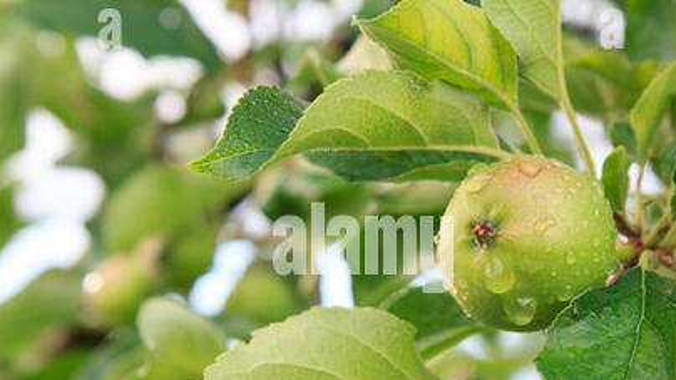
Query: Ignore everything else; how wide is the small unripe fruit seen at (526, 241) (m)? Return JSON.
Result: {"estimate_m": 0.038}
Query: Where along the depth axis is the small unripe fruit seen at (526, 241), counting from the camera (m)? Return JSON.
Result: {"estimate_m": 0.264}
